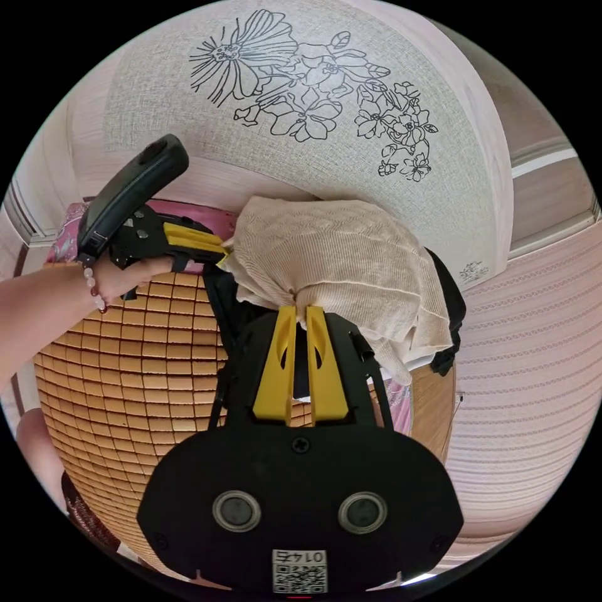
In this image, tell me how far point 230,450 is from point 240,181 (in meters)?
0.325

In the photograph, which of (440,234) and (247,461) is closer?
(247,461)

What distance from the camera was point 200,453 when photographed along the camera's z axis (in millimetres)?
38

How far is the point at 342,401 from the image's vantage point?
6.3cm

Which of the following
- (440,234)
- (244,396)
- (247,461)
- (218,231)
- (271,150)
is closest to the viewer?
(247,461)

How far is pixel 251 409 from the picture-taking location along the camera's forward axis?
60mm

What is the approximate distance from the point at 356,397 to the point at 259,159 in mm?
307

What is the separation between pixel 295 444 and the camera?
0.045m

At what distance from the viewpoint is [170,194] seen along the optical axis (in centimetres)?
21.2

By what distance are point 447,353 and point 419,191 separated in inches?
32.38

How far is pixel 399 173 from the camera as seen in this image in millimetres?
232

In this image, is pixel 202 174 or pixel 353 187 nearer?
pixel 202 174

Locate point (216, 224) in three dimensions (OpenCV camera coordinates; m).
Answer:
(-0.141, -0.137, 0.250)

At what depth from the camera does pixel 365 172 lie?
0.782 ft

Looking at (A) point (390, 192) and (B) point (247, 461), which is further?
(A) point (390, 192)

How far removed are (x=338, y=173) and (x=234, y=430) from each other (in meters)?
0.338

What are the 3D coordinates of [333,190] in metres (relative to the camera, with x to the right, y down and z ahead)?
(0.055, -0.209, 0.271)

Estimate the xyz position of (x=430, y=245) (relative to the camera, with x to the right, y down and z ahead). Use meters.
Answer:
(0.382, -0.186, 0.424)

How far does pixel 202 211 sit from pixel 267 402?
12.12 inches

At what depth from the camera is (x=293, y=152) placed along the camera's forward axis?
0.201 metres

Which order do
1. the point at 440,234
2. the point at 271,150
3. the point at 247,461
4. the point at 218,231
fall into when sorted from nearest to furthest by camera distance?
the point at 247,461 < the point at 271,150 < the point at 218,231 < the point at 440,234

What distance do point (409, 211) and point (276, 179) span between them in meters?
0.286

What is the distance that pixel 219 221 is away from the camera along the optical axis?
25.5cm
